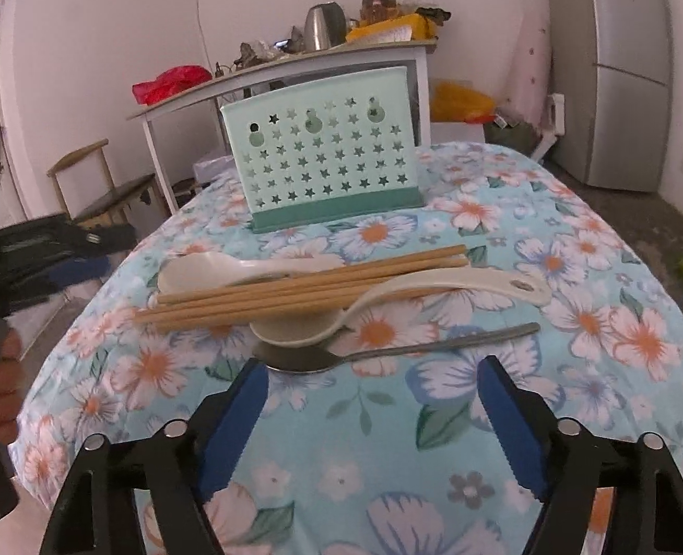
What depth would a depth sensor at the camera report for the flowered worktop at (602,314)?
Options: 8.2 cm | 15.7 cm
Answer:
15.7 cm
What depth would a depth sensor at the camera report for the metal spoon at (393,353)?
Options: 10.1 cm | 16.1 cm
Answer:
16.1 cm
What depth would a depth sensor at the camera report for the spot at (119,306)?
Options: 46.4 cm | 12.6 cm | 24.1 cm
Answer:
24.1 cm
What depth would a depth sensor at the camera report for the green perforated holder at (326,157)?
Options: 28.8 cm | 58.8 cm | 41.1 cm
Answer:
28.8 cm
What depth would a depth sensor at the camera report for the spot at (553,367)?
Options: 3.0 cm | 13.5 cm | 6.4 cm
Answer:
13.5 cm
